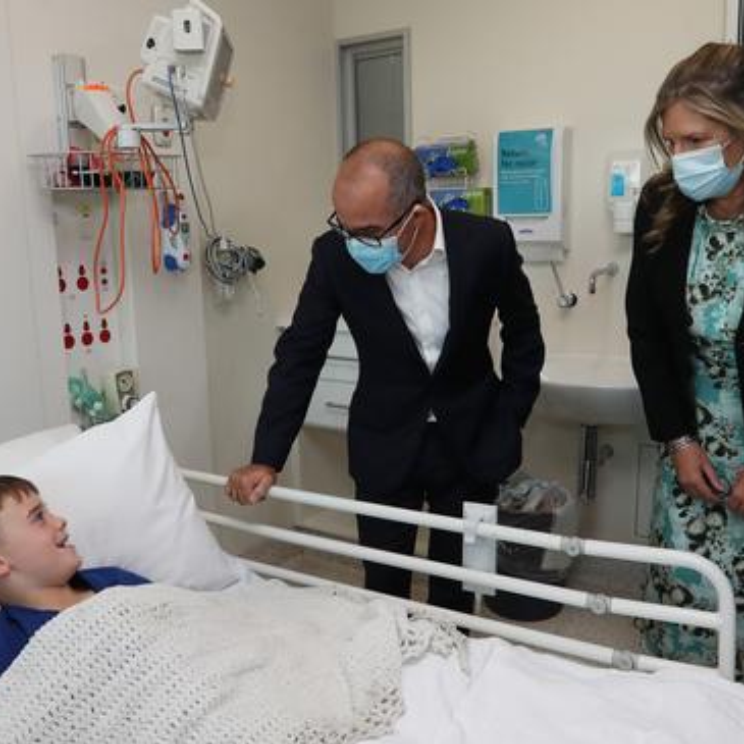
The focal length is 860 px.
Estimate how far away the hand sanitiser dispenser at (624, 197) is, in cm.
281.6
